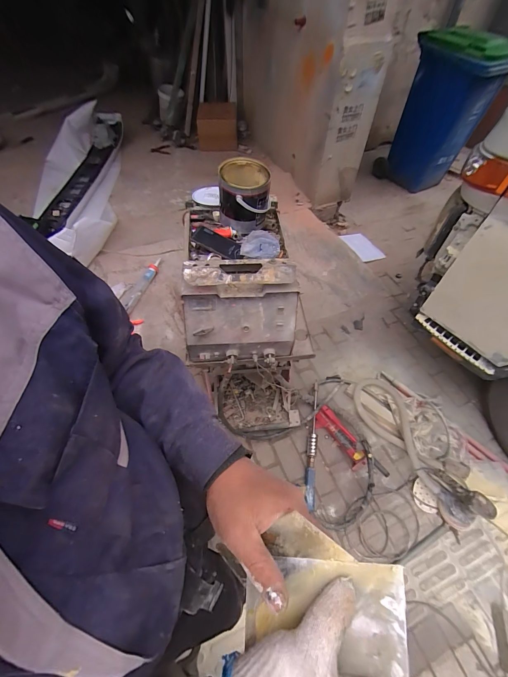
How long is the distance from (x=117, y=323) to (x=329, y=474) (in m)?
1.324

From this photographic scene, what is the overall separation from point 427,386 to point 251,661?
1716 mm

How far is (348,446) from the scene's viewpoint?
135.8 centimetres

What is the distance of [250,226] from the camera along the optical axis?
3.066 feet

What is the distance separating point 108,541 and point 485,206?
124.3 cm

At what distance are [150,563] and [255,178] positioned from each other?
39.32 inches

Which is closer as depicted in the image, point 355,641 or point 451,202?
point 355,641

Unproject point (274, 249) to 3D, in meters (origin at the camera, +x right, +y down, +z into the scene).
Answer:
(0.064, -0.270, 0.890)

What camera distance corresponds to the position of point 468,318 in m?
1.135

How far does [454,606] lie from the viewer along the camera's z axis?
1.098 meters

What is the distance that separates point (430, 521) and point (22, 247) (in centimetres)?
161.4

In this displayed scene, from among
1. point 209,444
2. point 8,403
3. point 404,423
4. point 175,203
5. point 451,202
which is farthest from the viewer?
point 175,203

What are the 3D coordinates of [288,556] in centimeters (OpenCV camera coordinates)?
(3.3, 20.7, 27.8)

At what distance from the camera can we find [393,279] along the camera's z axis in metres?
2.097

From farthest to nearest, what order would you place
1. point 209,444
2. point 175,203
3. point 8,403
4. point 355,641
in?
point 175,203 > point 209,444 > point 355,641 > point 8,403

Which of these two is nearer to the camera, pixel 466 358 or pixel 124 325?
pixel 124 325

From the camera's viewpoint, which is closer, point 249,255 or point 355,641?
point 355,641

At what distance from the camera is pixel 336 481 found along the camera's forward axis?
1.352 meters

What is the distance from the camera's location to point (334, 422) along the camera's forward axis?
1396 millimetres

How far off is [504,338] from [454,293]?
231mm

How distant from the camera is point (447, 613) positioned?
1.085m

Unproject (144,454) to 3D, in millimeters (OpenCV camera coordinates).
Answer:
(-123, 130, 329)

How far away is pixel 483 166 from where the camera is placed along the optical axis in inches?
34.29
